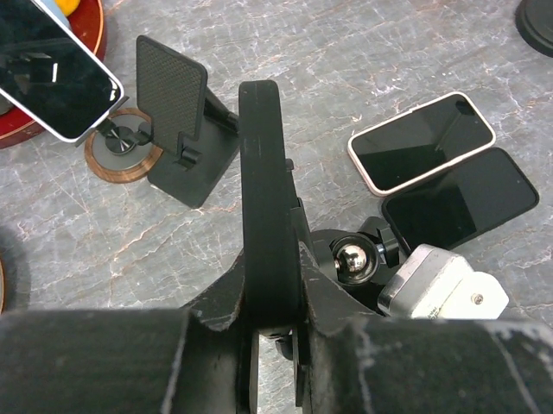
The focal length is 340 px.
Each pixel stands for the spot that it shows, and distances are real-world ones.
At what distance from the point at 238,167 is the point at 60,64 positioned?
0.186 m

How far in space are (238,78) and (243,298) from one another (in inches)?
14.74

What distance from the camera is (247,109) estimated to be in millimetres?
98

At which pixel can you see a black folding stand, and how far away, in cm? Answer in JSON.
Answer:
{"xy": [185, 121], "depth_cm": 28.4}

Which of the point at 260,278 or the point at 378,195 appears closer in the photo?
the point at 260,278

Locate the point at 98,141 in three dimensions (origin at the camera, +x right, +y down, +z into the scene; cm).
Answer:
(-20.7, -7.7, 38.2)

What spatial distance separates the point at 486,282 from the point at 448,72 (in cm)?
33.5

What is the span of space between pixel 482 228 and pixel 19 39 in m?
0.444

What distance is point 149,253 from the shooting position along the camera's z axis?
0.353 metres

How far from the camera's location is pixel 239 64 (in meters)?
0.417

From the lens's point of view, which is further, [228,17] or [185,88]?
[228,17]

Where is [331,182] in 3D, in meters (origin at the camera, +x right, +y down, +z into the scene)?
(0.054, -0.028, 0.368)

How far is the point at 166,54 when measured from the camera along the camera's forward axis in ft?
0.843

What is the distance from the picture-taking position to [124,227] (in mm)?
362

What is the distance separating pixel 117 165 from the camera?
14.68 inches

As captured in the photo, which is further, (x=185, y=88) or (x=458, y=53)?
(x=458, y=53)

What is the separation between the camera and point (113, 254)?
0.354 meters

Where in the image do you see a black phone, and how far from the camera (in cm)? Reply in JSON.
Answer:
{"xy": [458, 200], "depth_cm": 34.6}

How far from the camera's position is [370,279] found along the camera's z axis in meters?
0.181
